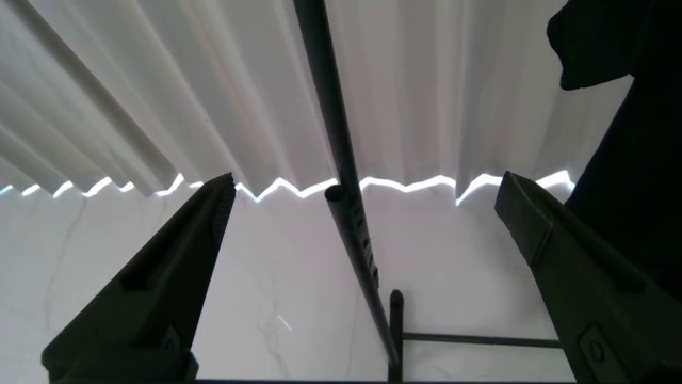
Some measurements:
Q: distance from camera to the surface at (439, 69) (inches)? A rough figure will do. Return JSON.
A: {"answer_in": 36}
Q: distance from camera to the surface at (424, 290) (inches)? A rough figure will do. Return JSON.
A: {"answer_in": 42}
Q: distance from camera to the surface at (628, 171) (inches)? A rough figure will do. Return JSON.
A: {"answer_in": 16}
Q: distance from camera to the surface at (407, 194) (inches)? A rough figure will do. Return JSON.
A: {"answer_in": 50}
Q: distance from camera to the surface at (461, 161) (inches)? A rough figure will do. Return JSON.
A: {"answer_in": 45}
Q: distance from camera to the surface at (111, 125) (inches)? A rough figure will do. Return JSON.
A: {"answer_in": 48}
